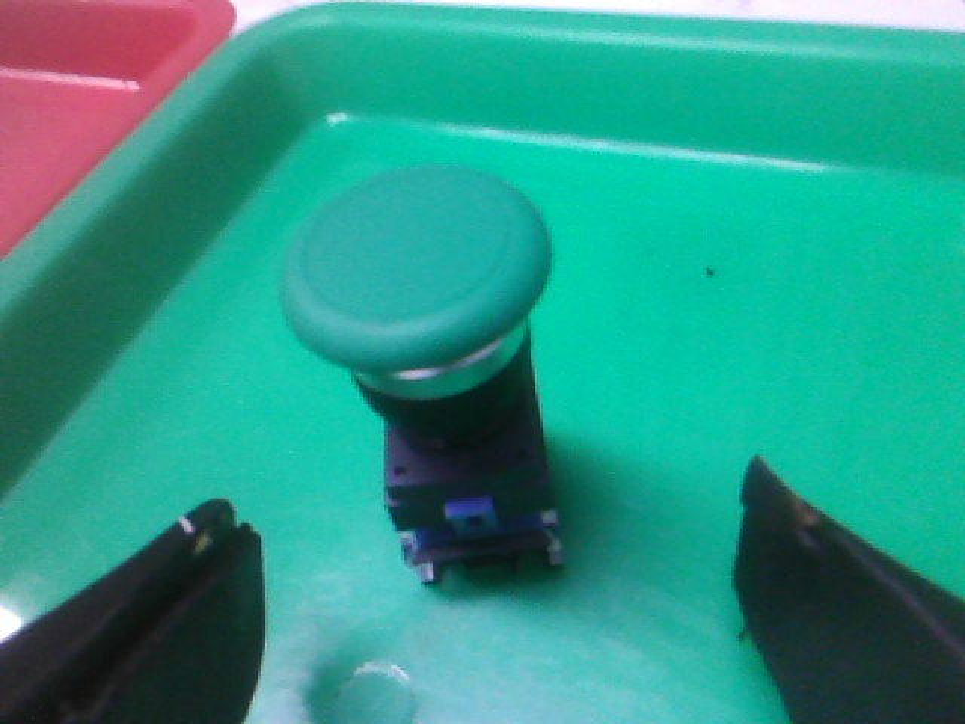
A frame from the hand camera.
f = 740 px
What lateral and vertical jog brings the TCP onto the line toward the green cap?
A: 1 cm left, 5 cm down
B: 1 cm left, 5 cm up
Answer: B: 1 cm left, 5 cm up
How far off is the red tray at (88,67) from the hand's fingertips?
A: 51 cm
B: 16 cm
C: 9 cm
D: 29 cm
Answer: D: 29 cm
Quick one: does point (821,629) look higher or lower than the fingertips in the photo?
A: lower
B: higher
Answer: A: lower
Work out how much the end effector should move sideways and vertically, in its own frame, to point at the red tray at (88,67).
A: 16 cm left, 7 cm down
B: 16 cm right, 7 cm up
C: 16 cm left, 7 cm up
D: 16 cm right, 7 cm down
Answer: C: 16 cm left, 7 cm up
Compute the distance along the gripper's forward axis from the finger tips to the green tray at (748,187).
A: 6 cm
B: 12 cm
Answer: B: 12 cm
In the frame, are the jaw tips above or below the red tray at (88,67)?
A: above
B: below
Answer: B: below
